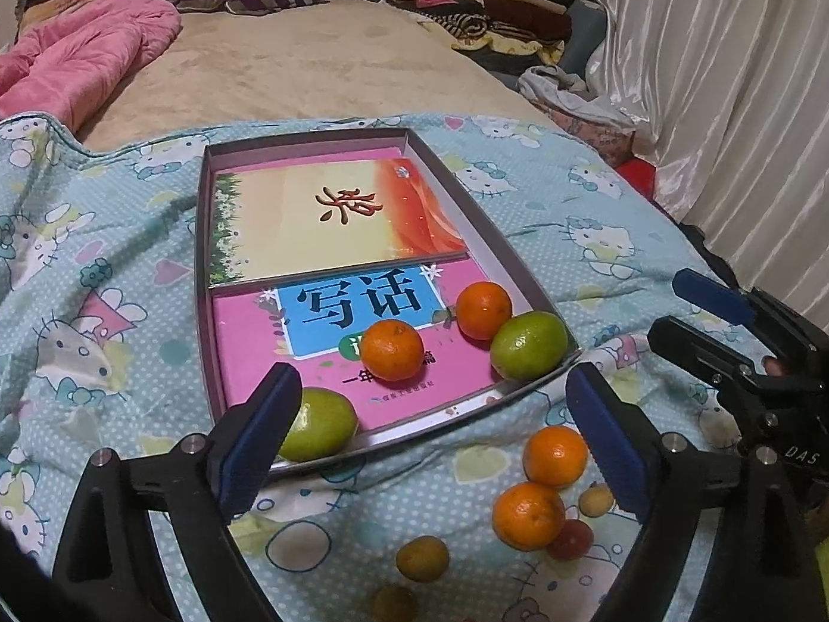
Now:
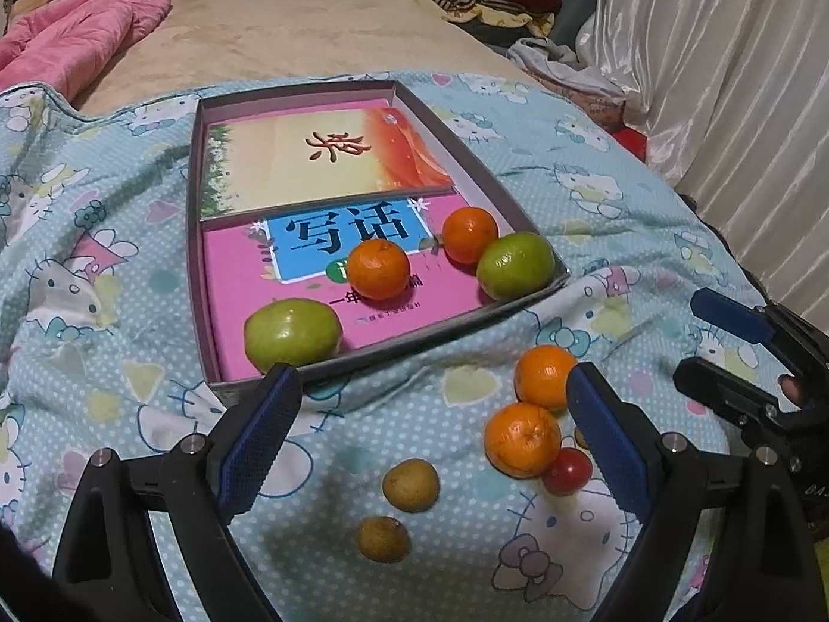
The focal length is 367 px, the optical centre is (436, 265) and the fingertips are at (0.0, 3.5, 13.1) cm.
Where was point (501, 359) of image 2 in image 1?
[511, 439]
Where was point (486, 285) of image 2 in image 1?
[499, 367]
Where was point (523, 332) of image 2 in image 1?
[533, 413]
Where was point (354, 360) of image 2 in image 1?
[370, 449]
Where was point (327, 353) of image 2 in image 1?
[343, 444]
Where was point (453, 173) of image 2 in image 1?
[466, 236]
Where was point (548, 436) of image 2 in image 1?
[553, 516]
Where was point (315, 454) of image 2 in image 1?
[333, 533]
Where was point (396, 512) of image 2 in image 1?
[408, 582]
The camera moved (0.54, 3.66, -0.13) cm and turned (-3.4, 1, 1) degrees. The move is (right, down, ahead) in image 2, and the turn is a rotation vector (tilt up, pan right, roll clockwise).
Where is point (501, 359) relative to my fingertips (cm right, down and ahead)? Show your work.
In image 1: (511, 439)
Lens distortion: too large to triangulate
Depth by eye ≈ 20.7 cm
Right of the camera ≈ 3.8 cm
Down from the camera ≈ 5.5 cm
From the fingertips = (right, down, depth) − fingertips = (3.8, 5.5, 20.7) − (0.0, 3.5, 13.1) = (3.8, 2.0, 7.6) cm
Between the fingers? no
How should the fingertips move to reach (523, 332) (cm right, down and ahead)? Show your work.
In image 1: (533, 413)
Lens distortion: too large to triangulate
Depth by eye ≈ 21.2 cm
Right of the camera ≈ 5.2 cm
Down from the camera ≈ 4.0 cm
From the fingertips = (right, down, depth) − fingertips = (5.2, 4.0, 21.2) − (0.0, 3.5, 13.1) = (5.2, 0.5, 8.1) cm
Between the fingers? no
